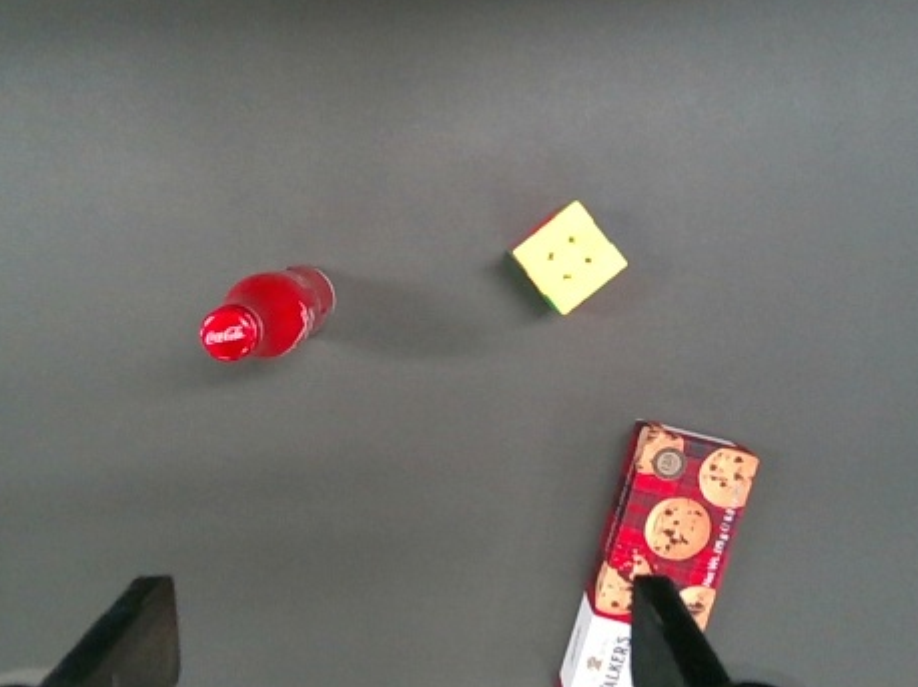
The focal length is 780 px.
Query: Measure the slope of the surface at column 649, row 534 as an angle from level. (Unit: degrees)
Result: about 1°
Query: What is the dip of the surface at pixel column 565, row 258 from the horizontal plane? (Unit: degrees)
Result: about 1°
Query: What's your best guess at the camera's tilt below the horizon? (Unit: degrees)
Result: about 81°
